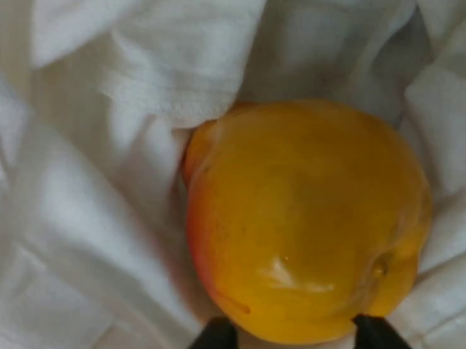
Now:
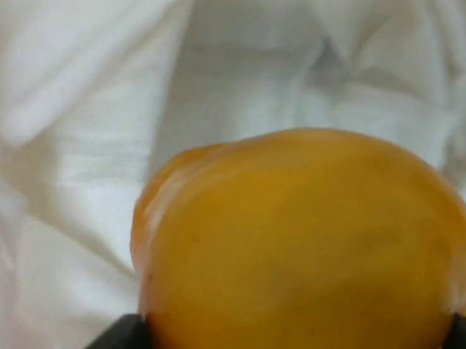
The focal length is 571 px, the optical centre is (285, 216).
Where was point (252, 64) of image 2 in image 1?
[325, 20]
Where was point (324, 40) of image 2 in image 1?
[415, 8]
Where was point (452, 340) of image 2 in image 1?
on the gripper
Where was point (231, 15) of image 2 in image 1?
out of view
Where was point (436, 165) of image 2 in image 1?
out of view
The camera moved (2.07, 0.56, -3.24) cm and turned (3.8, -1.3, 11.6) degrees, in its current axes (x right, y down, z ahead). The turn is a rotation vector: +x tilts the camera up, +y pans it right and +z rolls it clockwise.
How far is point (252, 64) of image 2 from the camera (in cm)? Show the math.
Match in image 1: (325, 20)
Lens distortion: small
Corrected for the turn = (325, 20) rotated by (-3.8, 1.3, -11.6) degrees = (301, 56)
Disparity in x = 301 − 252 = 49 px
Pixels from centre = 301 − 285 = 16 px
Depth = (focal length × move right − pixels from centre × move ahead) ÷ disparity = (571 × 2.07 − 16 × (-3.24)) ÷ 49 = (1181.97 − (-51.84)) ÷ 49 = 1233.81 ÷ 49 = 25.2 cm
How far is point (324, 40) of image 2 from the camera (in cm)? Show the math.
Match in image 1: (415, 8)
Lens distortion: small
Corrected for the turn = (415, 8) rotated by (-3.8, 1.3, -11.6) degrees = (385, 26)
Disparity in x = 385 − 324 = 61 px
Pixels from centre = 385 − 285 = 100 px
Depth = (focal length × move right − pixels from centre × move ahead) ÷ disparity = (571 × 2.07 − 100 × (-3.24)) ÷ 61 = (1181.97 − (-324)) ÷ 61 = 1505.97 ÷ 61 = 24.7 cm
